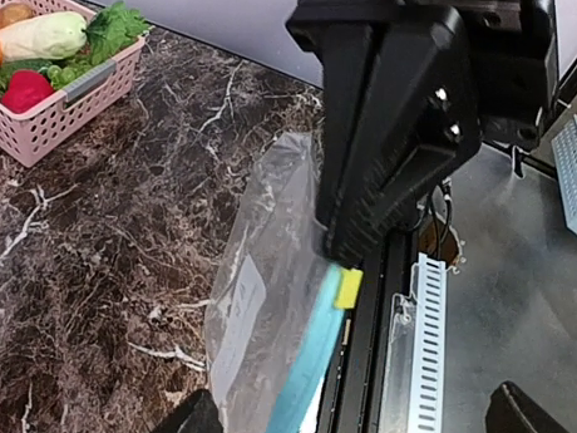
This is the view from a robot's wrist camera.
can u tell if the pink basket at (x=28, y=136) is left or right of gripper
Left.
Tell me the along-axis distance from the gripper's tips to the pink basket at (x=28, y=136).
27.8 cm.
